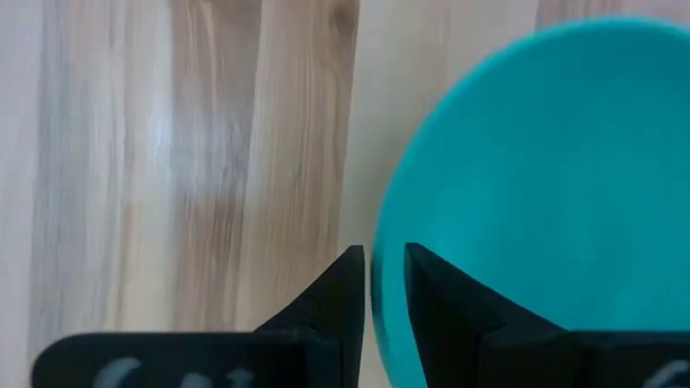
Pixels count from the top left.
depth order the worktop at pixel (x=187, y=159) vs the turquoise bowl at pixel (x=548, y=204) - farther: the worktop
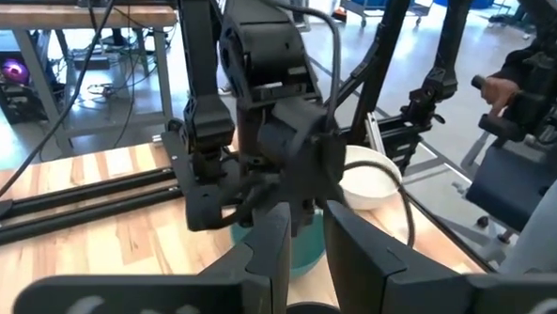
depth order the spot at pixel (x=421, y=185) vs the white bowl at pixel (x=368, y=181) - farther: the spot at pixel (x=421, y=185)
